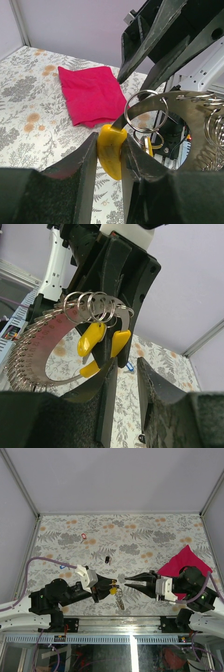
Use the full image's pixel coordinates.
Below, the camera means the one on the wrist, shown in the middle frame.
Query: How far would my fingertips travel in a straight line to get to the yellow key located at 91,339?
Result: 4.7 cm.
